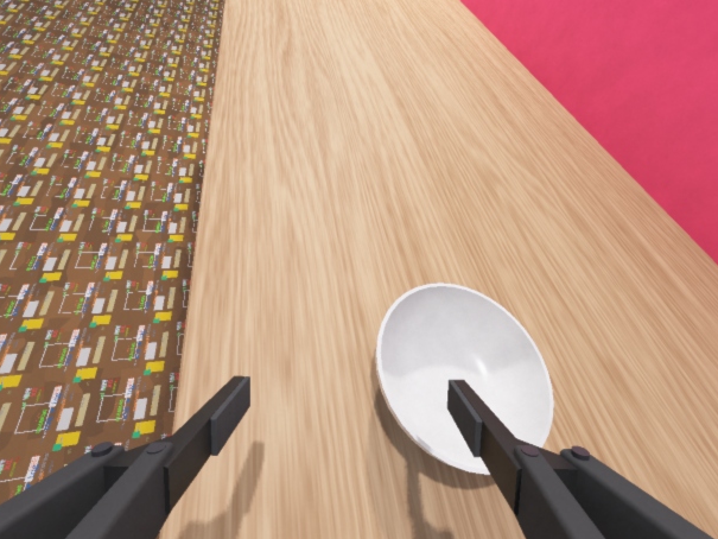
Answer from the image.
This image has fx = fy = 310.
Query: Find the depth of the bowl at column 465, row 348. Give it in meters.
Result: I'd estimate 0.294 m.
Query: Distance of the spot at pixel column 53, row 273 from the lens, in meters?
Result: Roughly 1.066 m from the viewpoint.
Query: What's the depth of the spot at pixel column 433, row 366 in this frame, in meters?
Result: Estimated at 0.279 m.
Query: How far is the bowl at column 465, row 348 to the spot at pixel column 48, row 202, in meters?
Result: Close to 1.629 m.
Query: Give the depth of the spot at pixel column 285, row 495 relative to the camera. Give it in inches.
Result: Its depth is about 8.1 in.
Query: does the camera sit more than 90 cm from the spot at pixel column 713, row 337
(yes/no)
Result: No
